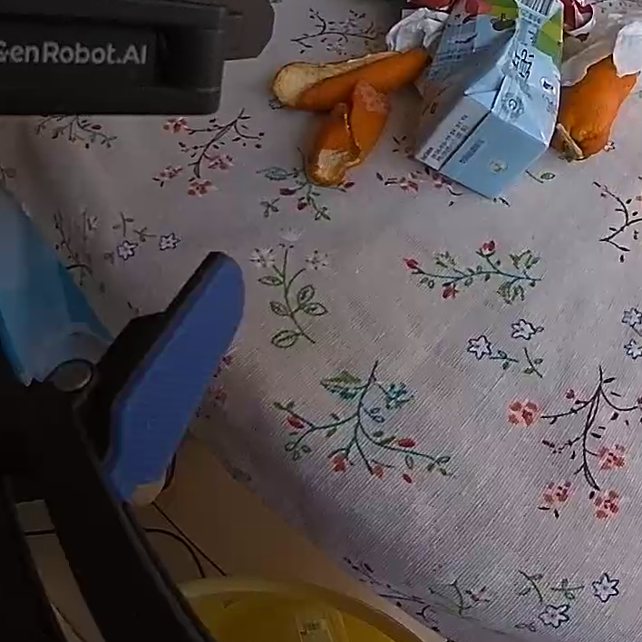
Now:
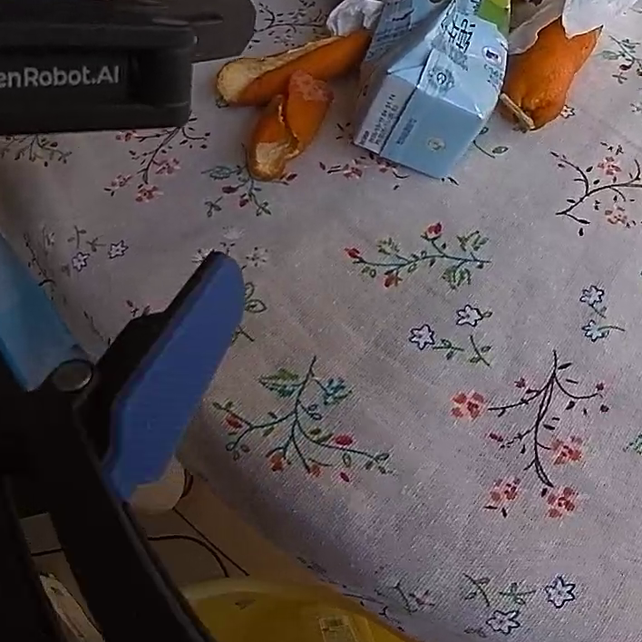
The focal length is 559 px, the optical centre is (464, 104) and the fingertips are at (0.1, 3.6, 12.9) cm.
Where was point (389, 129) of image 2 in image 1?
[454, 147]
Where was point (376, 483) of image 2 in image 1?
[438, 484]
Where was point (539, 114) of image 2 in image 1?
[586, 145]
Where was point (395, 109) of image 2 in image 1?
[465, 129]
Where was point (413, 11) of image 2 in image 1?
[477, 36]
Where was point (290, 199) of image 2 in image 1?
[348, 206]
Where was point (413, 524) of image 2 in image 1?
[472, 524]
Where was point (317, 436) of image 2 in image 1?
[380, 438]
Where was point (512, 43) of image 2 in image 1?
[563, 76]
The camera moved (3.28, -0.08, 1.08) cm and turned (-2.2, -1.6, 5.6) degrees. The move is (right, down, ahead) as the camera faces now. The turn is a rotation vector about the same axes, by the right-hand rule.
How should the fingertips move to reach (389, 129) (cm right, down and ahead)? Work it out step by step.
In image 1: (454, 147)
Lens distortion: small
With the camera's turn undone = (454, 147) rotated by (2.2, 1.6, -5.6) degrees = (473, 126)
Disparity in x = 473 − 389 = 84 px
Pixels from centre = 473 − 464 = 9 px
Depth = (focal length × move right − pixels from centre × move ahead) / disparity = (559 × 3.28 − 9 × 1.08) / 84 = (1833.52 − 9.72) / 84 = 1823.8 / 84 = 21.7 cm
Right of the camera = (x − centre x) × depth / focal length = (389 − 464) × 21.7 / 559 = -2.9 cm
Down from the camera = (y − centre y) × depth / focal length = (129 − 104) × 21.7 / 559 = 1.0 cm
From the fingertips = (right, down, depth) − fingertips = (-2.9, 1.0, 21.7) − (0.1, 3.6, 12.9) = (-3.0, -2.6, 8.8) cm
Between the fingers? no
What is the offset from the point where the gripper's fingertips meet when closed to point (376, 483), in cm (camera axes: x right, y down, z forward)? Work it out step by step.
In image 1: (438, 484)
Lens distortion: too large to triangulate
Depth by eye ≈ 13.6 cm
Right of the camera ≈ -2.6 cm
Down from the camera ≈ 11.2 cm
From the fingertips = (right, down, depth) − fingertips = (-2.6, 11.2, 13.6) − (0.1, 3.6, 12.9) = (-2.7, 7.6, 0.7) cm
Between the fingers? no
